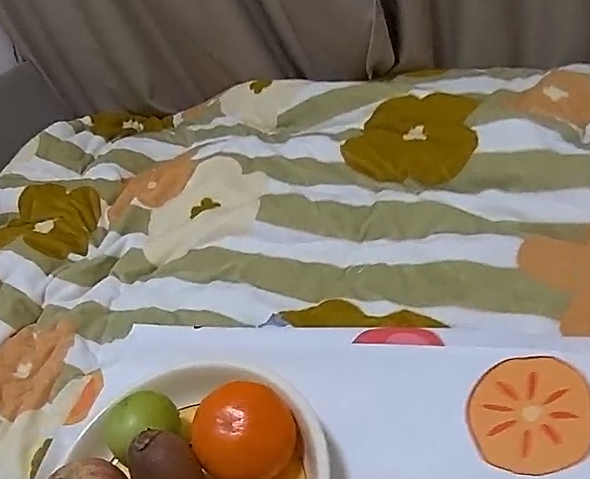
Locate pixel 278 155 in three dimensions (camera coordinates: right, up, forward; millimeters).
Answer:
(-32, 167, 996)

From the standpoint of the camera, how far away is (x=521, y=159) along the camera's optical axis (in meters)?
0.716

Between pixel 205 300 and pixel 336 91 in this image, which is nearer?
pixel 205 300

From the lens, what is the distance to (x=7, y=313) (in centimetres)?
87.6

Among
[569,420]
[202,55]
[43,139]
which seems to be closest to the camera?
[569,420]

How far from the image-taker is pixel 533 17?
3.437 feet

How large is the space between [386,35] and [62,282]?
0.843m

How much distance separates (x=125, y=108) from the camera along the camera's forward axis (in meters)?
1.533

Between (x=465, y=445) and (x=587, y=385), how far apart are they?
0.088 metres

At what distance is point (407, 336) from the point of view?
1.191 ft

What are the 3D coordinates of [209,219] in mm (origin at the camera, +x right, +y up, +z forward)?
(-147, 38, 886)

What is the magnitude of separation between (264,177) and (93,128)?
0.681 meters

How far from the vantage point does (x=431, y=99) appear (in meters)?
0.913

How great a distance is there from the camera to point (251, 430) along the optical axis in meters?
0.263

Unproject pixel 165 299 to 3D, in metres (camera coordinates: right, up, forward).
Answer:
(-0.207, -0.091, 0.802)

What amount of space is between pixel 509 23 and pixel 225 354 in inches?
42.40

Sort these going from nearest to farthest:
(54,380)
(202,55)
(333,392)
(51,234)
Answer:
(333,392) < (54,380) < (51,234) < (202,55)

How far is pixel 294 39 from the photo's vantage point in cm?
121.6

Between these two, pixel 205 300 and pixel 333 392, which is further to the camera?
pixel 205 300

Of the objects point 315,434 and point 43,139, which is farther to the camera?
point 43,139

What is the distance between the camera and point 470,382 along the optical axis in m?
0.298

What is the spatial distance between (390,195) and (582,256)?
1.060 feet

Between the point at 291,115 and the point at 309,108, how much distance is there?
0.054m
